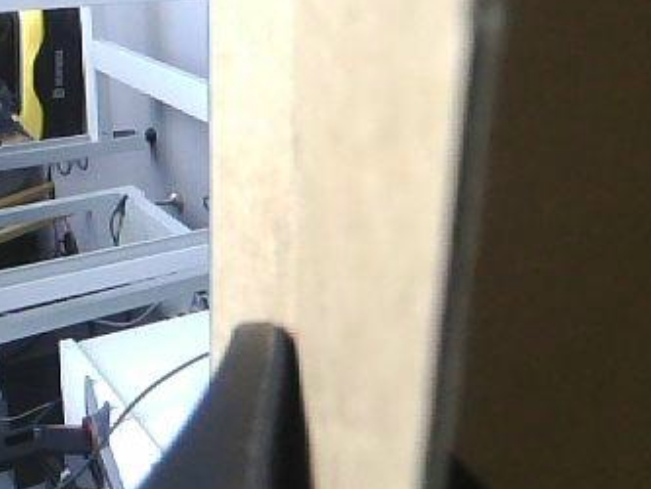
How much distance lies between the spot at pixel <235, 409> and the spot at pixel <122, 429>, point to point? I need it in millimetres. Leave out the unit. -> 1652
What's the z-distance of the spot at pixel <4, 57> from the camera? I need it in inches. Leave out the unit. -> 144.9
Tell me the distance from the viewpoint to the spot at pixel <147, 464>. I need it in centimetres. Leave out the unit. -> 159.9
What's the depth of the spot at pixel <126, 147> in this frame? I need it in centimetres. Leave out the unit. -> 332.7
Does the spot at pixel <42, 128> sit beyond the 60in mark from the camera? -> Yes
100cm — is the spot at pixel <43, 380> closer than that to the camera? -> No
